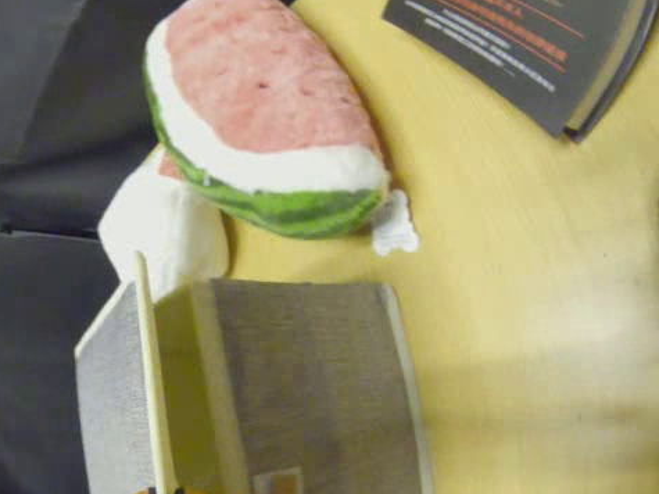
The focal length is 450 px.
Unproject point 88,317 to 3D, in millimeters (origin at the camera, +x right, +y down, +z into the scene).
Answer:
(-504, 167, 833)

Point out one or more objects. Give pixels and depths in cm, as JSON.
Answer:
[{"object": "pale yellow wooden tabletop", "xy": [533, 342], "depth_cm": 24.8}]

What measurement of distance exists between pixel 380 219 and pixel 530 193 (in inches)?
4.65

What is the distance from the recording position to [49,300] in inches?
31.08

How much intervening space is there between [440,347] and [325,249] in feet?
0.456

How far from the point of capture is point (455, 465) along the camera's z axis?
0.258 meters

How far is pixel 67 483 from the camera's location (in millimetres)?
695

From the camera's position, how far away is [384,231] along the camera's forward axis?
0.335 metres

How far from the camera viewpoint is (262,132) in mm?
271

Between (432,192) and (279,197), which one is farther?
(432,192)

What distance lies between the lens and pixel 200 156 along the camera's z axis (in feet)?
0.960

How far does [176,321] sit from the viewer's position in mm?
191

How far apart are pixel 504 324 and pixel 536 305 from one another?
25 mm

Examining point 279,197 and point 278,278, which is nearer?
point 279,197

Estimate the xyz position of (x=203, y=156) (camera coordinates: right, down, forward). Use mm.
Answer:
(-83, -72, 292)

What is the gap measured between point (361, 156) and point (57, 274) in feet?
2.671

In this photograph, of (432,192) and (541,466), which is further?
(432,192)

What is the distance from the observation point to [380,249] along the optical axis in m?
0.338
